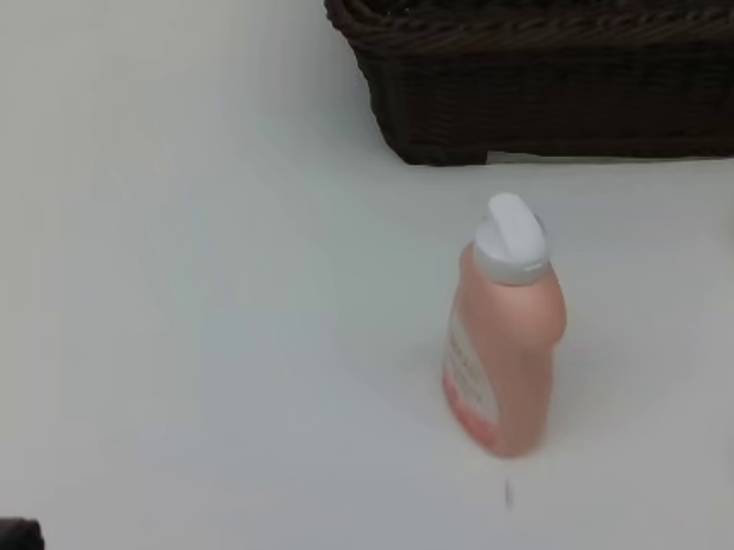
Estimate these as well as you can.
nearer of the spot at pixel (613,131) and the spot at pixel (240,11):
spot at pixel (613,131)
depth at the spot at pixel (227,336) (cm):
47.3
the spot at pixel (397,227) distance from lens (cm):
52.2
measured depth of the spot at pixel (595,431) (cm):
43.9
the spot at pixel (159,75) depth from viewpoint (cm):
60.4
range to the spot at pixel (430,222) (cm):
52.4
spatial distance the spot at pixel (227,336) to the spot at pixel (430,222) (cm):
12.2
